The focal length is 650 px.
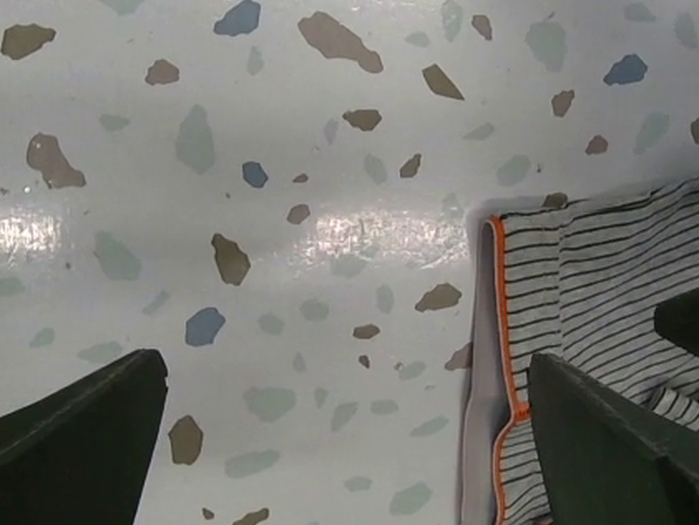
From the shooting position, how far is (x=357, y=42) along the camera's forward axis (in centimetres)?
21.5

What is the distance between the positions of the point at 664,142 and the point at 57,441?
24.9 cm

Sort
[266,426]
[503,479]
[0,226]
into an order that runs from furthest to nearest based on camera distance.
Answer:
[503,479]
[266,426]
[0,226]

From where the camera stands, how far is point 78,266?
21.3 cm

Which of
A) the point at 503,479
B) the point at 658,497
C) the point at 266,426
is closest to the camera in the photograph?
the point at 658,497

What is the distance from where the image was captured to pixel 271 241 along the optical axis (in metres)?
0.228

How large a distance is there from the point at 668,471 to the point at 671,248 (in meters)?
0.223

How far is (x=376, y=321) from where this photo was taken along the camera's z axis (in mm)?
248

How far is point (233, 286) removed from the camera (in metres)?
0.229

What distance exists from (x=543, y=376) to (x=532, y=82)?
5.50 inches

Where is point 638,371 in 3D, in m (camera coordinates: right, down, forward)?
(0.134, 0.050, 0.293)

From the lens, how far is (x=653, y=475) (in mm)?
81

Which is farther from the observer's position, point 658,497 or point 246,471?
point 246,471

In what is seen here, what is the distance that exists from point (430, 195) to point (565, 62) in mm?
71

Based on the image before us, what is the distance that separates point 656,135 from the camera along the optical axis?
258mm

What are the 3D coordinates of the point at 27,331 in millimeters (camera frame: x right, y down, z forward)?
(-105, 22, 214)

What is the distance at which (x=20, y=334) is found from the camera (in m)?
0.214

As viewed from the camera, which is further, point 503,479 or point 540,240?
point 503,479

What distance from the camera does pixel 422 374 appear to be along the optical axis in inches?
10.28

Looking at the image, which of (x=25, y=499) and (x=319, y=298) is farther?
(x=319, y=298)

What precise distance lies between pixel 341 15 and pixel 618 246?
149mm

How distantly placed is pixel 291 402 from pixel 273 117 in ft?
0.351

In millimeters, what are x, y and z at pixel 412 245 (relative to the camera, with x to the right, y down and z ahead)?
(24, -7, 243)
